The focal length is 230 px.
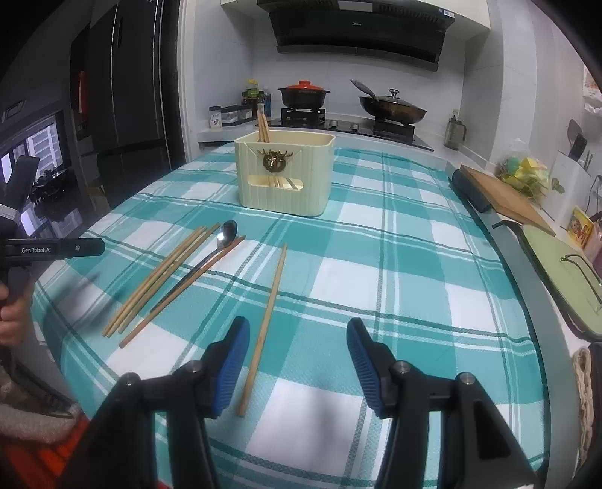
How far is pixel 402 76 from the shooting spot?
86.8 cm

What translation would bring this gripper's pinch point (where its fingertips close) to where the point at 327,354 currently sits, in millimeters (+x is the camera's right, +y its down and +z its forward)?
(27, 52, 74)

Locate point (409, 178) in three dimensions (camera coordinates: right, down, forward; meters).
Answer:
(0.321, -0.233, 0.576)

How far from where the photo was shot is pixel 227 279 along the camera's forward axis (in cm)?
27.1

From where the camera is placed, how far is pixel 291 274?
0.28m

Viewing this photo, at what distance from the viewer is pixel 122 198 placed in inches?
46.90

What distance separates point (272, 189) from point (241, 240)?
10.8 centimetres

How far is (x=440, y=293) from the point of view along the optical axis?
0.26 m

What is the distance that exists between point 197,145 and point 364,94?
940mm

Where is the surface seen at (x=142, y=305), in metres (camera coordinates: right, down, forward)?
(-0.187, 0.054, 0.231)

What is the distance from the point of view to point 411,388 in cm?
6.3

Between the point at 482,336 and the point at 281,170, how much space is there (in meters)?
0.37

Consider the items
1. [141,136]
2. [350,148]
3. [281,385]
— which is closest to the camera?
[281,385]

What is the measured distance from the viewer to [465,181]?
1.591ft

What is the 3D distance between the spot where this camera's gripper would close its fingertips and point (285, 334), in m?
0.10

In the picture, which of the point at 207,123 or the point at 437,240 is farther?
the point at 207,123

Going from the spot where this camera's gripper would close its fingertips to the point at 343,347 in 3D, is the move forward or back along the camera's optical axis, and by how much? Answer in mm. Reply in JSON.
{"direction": "forward", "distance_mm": 80}

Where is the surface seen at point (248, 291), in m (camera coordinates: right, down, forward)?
(-0.055, 0.036, 0.260)

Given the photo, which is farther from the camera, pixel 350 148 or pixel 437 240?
pixel 350 148

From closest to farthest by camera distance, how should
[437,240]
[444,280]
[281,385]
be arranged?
[281,385], [444,280], [437,240]

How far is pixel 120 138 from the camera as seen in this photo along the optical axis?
0.90 metres

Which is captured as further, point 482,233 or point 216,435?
point 482,233

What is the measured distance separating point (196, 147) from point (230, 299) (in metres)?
0.91

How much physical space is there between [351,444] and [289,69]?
1549mm

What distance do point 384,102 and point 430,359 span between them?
3.070 ft

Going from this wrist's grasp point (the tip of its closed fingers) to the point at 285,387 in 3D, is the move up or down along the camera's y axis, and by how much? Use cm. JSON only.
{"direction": "down", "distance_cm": 7.2}

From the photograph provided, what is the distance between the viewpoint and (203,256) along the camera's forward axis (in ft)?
1.00
